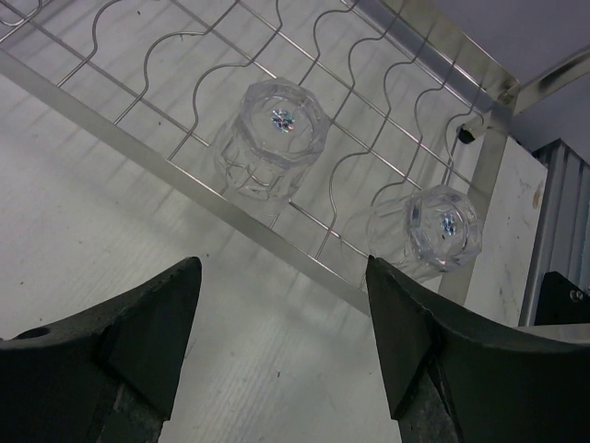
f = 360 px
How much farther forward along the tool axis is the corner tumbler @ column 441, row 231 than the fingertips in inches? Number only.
2.0
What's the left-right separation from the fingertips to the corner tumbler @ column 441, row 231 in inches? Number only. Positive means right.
+3.4
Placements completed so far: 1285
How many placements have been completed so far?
1285 placements
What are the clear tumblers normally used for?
They are normally used for drinking beverages.
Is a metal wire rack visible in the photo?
Yes, it is.
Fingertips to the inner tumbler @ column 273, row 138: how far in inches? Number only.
2.8
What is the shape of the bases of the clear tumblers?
Polygonal, with flat sides
